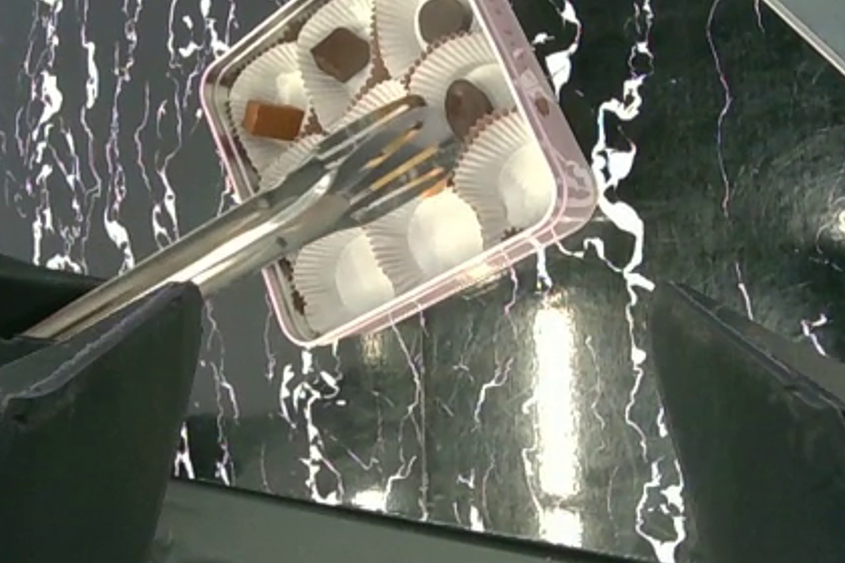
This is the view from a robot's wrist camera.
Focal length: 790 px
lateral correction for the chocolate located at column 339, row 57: left: 51 millimeters
